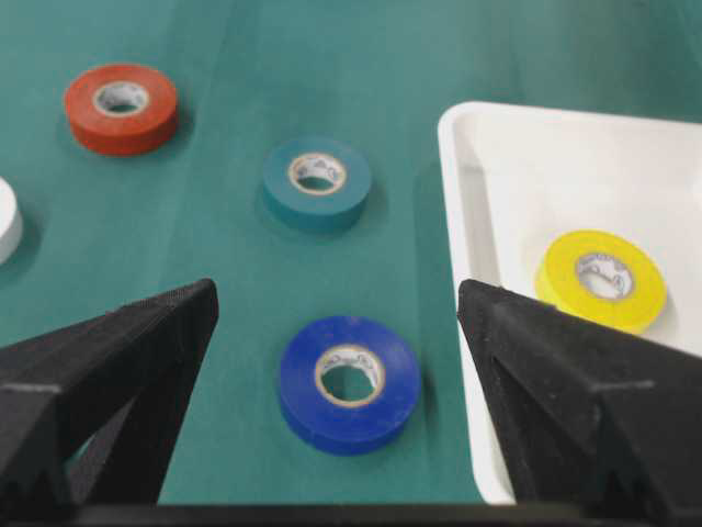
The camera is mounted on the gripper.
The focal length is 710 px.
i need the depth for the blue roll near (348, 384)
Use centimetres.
38.0
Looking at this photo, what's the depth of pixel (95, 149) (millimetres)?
456
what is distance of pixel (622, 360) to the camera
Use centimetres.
9.6
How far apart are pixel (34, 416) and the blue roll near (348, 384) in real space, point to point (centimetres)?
30.3
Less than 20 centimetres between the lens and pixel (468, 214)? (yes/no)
No.
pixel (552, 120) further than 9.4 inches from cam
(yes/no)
Yes.
